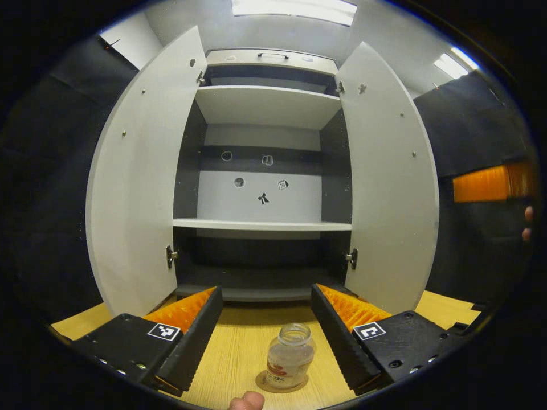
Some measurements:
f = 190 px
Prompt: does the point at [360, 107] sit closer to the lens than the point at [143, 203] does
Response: No.

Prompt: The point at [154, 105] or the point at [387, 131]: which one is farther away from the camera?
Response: The point at [387, 131].

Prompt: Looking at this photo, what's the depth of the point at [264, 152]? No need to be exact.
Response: 658 mm.

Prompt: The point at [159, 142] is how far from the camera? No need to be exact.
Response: 279 mm.

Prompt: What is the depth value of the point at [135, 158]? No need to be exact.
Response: 210 mm.

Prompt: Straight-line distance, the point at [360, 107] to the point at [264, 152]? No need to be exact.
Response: 394 mm.

